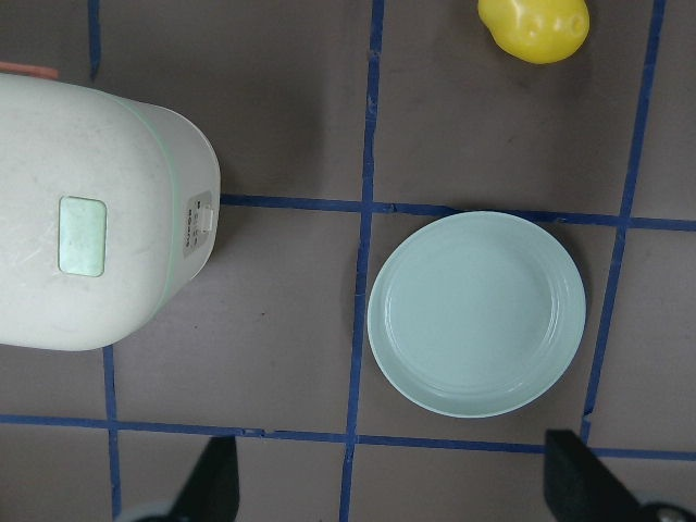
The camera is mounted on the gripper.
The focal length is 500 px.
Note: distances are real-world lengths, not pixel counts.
The spot at <181, 429> lies at a distance from the spot at <631, 417> of about 463 mm.
The z-distance from the camera to the spot at <607, 272> is 478 mm.
The spot at <212, 378> has a depth from the camera of 506 mm.
